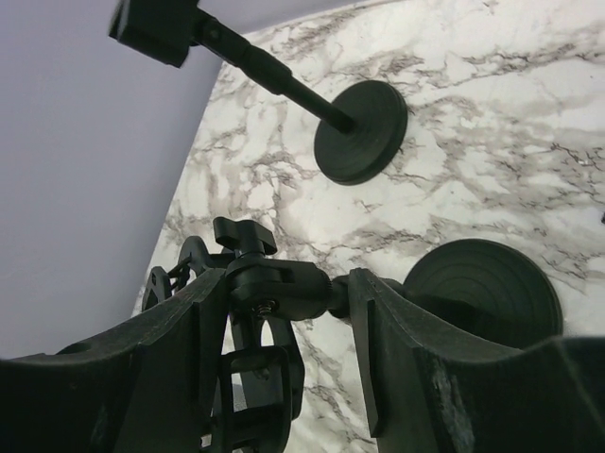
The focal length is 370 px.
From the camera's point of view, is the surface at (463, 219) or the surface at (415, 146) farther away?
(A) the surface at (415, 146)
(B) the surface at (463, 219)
A
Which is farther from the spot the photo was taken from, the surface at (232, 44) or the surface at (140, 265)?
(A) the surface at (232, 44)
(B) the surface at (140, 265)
B
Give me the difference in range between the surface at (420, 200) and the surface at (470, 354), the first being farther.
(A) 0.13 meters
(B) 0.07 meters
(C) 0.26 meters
C
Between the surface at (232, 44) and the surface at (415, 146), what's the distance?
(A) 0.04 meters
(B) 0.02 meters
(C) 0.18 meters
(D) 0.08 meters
C
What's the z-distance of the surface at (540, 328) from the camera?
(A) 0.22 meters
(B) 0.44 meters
A
